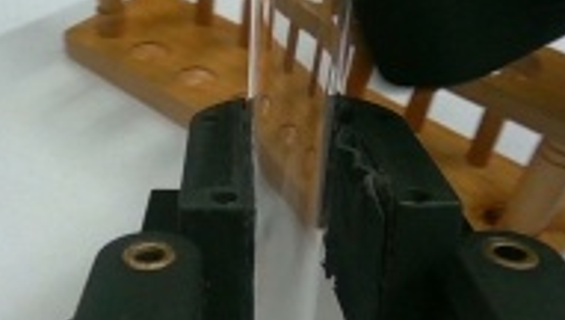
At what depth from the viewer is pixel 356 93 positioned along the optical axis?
29.0 centimetres

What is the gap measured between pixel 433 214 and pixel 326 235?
0.075 feet

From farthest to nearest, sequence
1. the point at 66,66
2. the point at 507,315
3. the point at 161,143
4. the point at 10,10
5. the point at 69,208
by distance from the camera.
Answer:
1. the point at 10,10
2. the point at 66,66
3. the point at 161,143
4. the point at 69,208
5. the point at 507,315

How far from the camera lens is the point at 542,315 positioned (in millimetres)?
65

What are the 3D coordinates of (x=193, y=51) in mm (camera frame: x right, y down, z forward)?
(-44, -52, 308)

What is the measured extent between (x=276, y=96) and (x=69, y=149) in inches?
8.39

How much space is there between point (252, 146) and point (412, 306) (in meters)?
0.028

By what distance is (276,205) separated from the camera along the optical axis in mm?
89

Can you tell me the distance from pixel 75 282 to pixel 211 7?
0.519ft

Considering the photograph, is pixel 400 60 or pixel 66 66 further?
pixel 66 66

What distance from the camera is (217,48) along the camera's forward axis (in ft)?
1.021

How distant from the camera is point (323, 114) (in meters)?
0.081

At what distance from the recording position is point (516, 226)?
0.231m

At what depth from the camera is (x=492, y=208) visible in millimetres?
257

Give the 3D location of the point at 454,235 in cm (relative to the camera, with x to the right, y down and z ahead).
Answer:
(2.0, 0.9, 7.7)

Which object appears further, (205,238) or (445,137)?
(445,137)

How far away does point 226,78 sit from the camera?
0.296 meters
